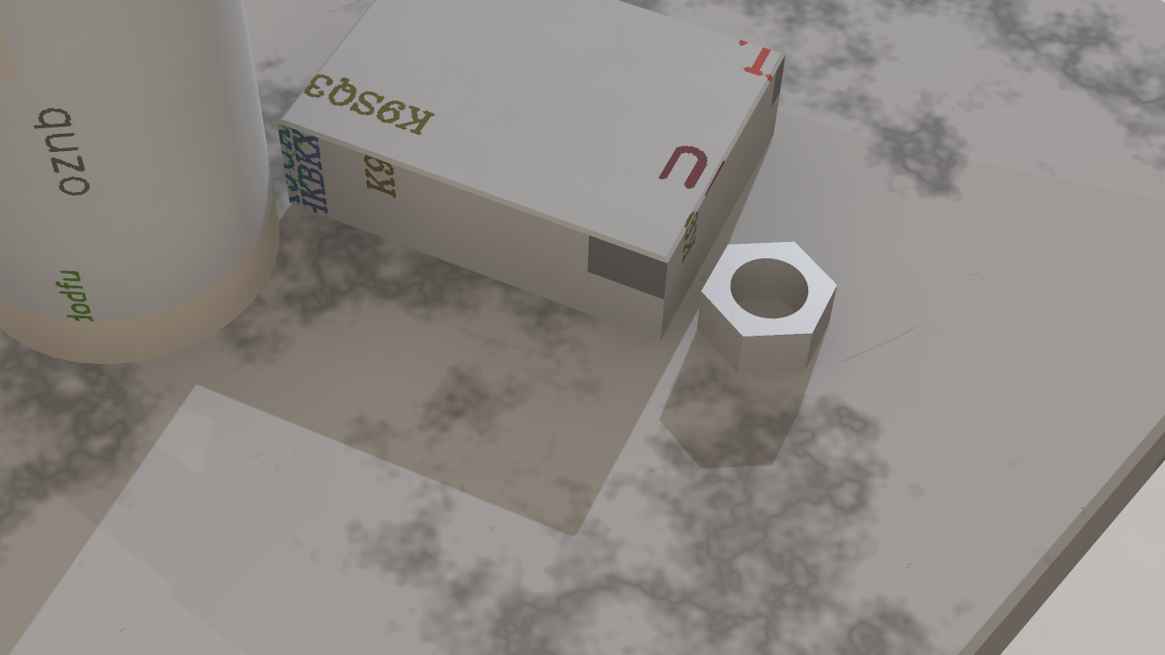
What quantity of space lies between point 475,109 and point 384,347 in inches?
2.22

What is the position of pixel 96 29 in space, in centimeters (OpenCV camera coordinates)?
(-8.6, -5.3, 32.3)

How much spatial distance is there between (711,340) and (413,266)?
70mm

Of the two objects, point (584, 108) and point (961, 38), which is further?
point (961, 38)

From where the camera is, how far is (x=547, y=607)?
1.183 feet

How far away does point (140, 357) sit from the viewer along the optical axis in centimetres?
39.5

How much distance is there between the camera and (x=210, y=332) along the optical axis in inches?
15.73

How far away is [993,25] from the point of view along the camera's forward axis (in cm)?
46.7

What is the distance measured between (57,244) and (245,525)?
0.222 feet

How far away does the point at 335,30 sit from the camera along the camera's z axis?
0.461 m

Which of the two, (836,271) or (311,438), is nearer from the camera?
(311,438)

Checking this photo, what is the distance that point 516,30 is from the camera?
422mm

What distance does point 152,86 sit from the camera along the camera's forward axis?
340 mm

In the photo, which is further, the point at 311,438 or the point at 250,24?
the point at 250,24

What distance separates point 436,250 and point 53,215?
0.090 metres

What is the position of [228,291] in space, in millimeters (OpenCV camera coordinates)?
(-77, -8, 396)

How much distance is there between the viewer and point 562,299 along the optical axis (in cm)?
40.5

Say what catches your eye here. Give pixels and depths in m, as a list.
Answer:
- nut (772,280): 0.405 m
